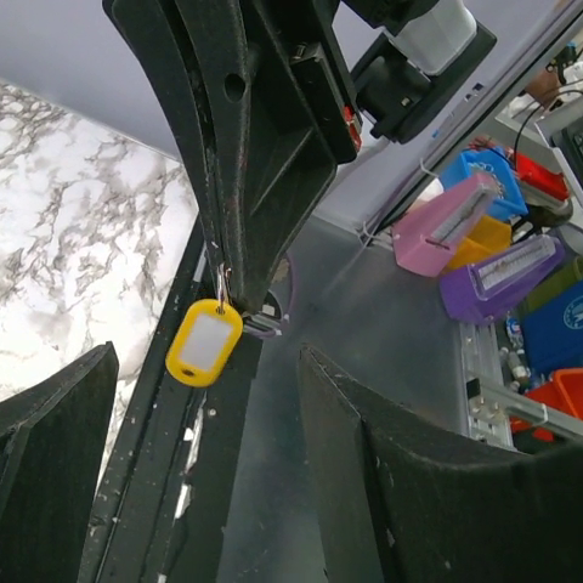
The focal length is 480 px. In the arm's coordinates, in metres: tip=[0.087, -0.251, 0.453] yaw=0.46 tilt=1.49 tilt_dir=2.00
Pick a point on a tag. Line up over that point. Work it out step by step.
Tag: pixel (208, 334)
Going straight down, the gripper lands at: (66, 544)
Gap right in the picture ≈ 0.009 m
Gap up in the picture ≈ 0.025 m
Picture right, in the arm's axes = (cos(yaw), sin(yaw)) = (cos(0.46), sin(0.46)) = (0.896, 0.444)
Picture up, in the arm's axes = (-sin(yaw), cos(yaw)) = (-0.444, 0.896)
Move = gap right × picture right + gap up × picture up = 0.009 × (0.896, 0.444) + 0.025 × (-0.444, 0.896) = (-0.003, 0.026) m
Target = tip + move = (0.087, -0.251) + (-0.003, 0.026) = (0.084, -0.225) m
Distance to move = √((-0.003)² + 0.026²) = 0.026 m
Already lined up (within 0.02 m)? 0.026 ≥ 0.02, so no
